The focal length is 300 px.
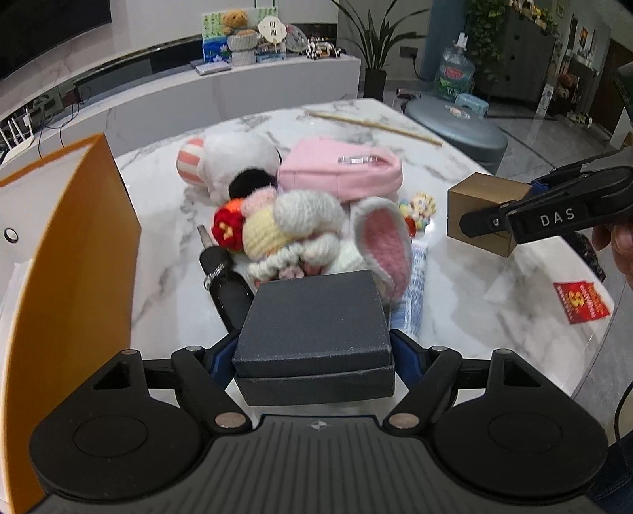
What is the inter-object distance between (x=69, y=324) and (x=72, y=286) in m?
0.024

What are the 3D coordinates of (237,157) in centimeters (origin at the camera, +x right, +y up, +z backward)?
(-7.5, 9.8, -25.2)

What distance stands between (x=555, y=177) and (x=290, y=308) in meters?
0.238

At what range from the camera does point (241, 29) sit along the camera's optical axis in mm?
1031

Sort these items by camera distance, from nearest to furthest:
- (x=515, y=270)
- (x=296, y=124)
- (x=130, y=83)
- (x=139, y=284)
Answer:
1. (x=139, y=284)
2. (x=515, y=270)
3. (x=296, y=124)
4. (x=130, y=83)

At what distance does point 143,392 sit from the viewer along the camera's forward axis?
0.065 m

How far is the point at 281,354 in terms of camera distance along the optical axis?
117 millimetres

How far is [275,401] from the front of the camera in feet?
0.407

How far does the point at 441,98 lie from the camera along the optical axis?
1808 mm

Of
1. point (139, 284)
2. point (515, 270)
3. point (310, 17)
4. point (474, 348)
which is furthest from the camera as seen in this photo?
point (310, 17)

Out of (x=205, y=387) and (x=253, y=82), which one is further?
(x=253, y=82)

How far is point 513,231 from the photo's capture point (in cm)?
14.4

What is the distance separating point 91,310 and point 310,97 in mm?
1502

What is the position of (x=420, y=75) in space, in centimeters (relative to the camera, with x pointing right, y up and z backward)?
(77.7, 143.8, -181.9)

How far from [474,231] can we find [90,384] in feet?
0.740

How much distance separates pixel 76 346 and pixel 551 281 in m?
0.415

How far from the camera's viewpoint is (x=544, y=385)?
6.2 cm

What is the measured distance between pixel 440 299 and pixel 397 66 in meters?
2.095

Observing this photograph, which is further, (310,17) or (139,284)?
(310,17)

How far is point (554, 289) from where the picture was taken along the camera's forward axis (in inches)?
9.64

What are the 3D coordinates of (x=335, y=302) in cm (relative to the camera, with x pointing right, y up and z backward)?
(0.8, -1.8, -14.1)

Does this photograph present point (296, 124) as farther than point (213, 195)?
Yes

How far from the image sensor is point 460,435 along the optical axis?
0.050 m
